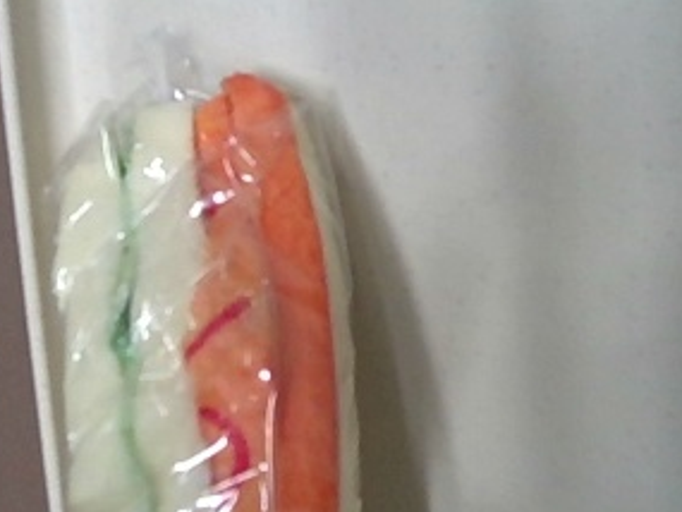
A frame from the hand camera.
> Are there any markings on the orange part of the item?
Yes, it has a few curved, dark pinkish-red streaks.
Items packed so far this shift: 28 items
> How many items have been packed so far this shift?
So far, 28 items have been packed this shift.
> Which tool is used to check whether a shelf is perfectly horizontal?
A spirit level
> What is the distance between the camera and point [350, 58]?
175 millimetres, roughly.
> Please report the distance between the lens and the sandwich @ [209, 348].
The depth is 138 millimetres.
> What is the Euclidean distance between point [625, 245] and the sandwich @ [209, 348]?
It comes to 81 millimetres.
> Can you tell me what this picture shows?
It shows what looks like a sandwich with pale, green and orange layers, wrapped in clear plastic and lying on a whitish surface.
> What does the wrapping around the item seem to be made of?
Clear plastic film
